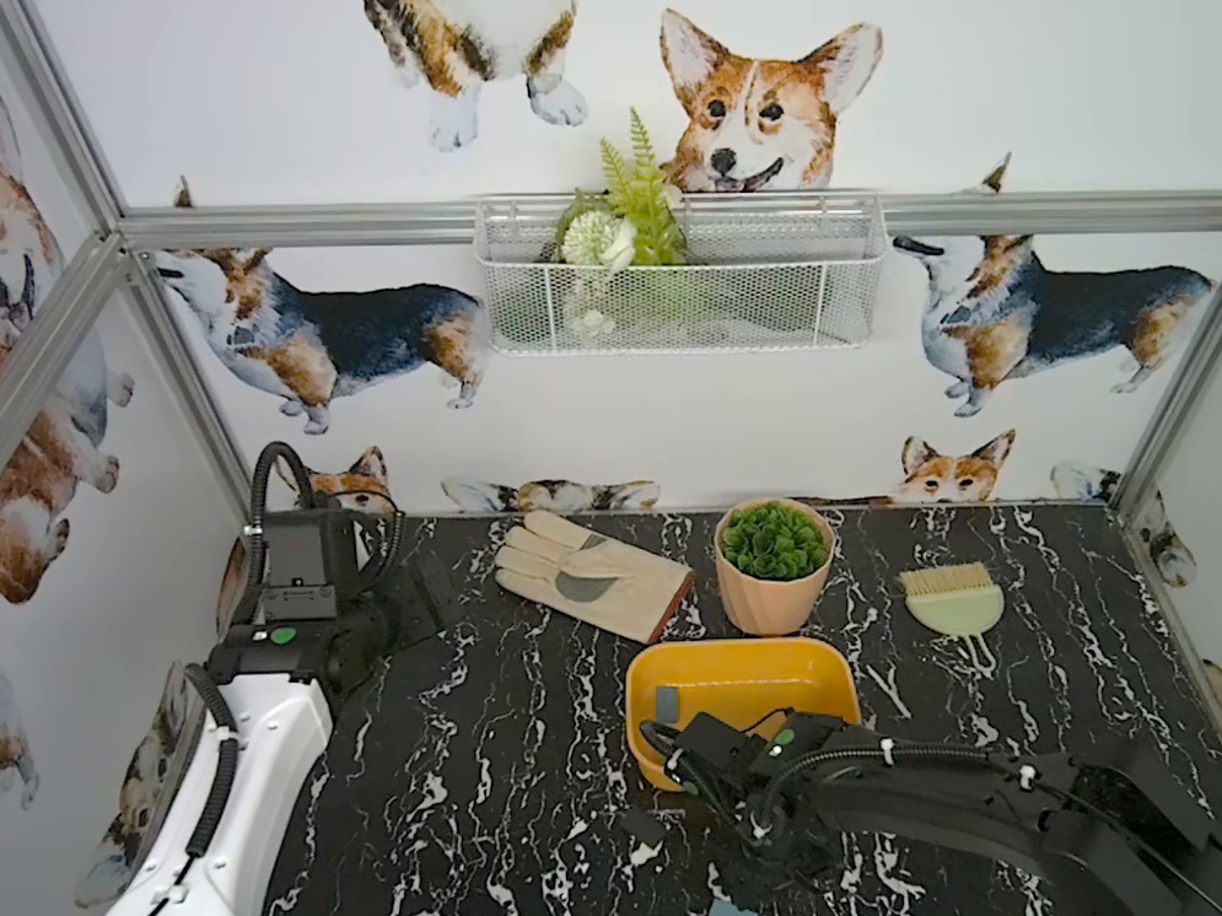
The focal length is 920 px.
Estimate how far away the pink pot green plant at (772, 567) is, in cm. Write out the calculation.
Real size ≈ 12.8 cm
Endpoints: (716, 567), (828, 567)
Size in the image = 828 − 716 = 112 px
Depth = focal length × real size ÷ size in the image = 920 × 12.8 ÷ 112 = 105.1 cm
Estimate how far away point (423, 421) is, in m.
1.162
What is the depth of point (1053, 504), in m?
1.275
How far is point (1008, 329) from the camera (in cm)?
108.5
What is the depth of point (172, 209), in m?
0.937
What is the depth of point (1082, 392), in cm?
114.2
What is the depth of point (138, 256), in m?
0.947
